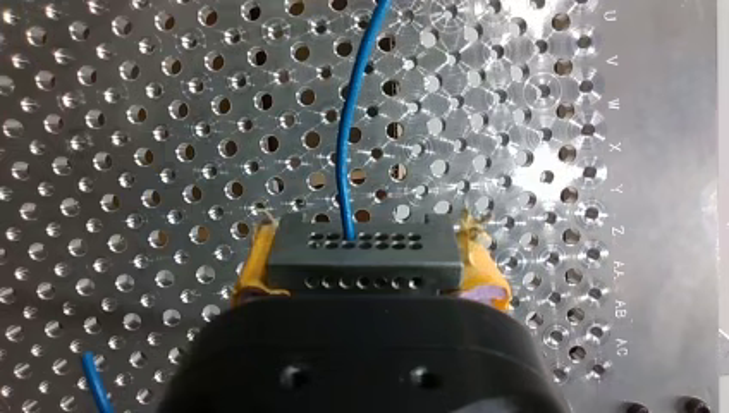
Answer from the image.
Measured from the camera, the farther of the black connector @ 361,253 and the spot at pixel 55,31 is the spot at pixel 55,31.
